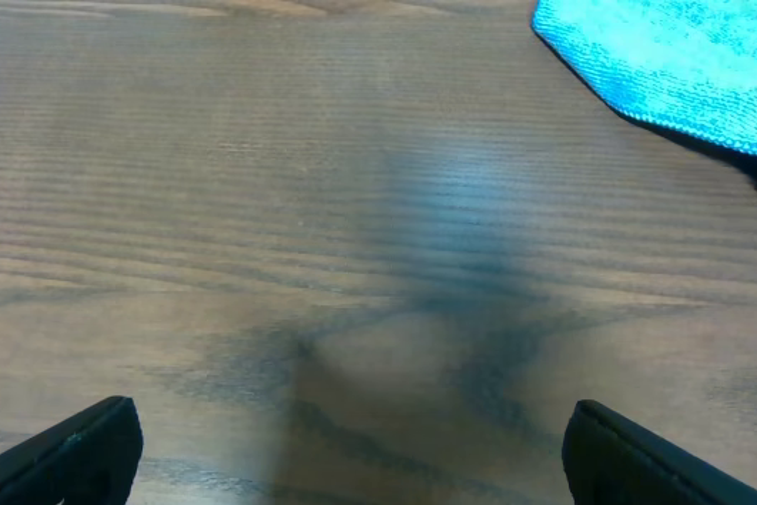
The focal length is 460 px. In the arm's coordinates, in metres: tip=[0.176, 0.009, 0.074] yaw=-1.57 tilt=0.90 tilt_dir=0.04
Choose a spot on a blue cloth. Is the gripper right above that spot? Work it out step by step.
Blue cloth: at (687, 63)
Spot straight below the gripper: (353, 447)
Offset right in the image ≈ 0.174 m
Offset up in the image ≈ 0.187 m
Image right, in the arm's axes = (cos(yaw), sin(yaw)) = (cos(-1.57), sin(-1.57)) = (0.001, -1.000)
Image up, in the arm's axes = (-sin(yaw), cos(yaw)) = (1.000, 0.001)
Move = offset right · image right + offset up · image up = 0.174 · (0.001, -1.000) + 0.187 · (1.000, 0.001) = (0.187, -0.174) m
Goal = tip + move = (0.176, 0.009) + (0.187, -0.174) = (0.363, -0.165) m
Length of the move = √(0.187² + (-0.174)²) = 0.255 m
Lined up (within 0.02 m)? 0.255 ≥ 0.02, so no
